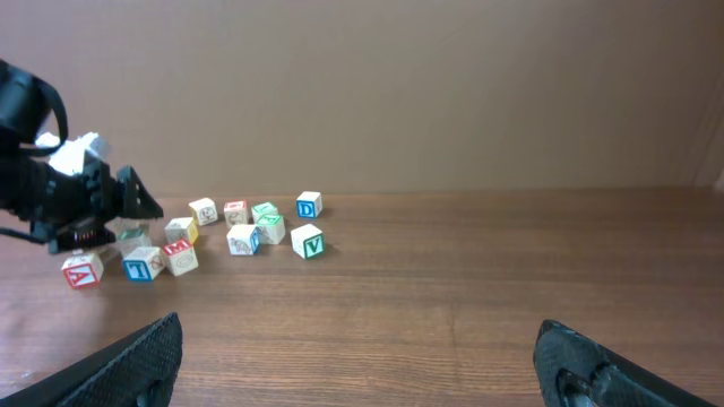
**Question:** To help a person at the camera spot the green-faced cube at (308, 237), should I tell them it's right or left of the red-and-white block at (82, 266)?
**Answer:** right

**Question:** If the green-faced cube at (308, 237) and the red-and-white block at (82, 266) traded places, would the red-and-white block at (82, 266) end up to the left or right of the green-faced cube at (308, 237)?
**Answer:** right

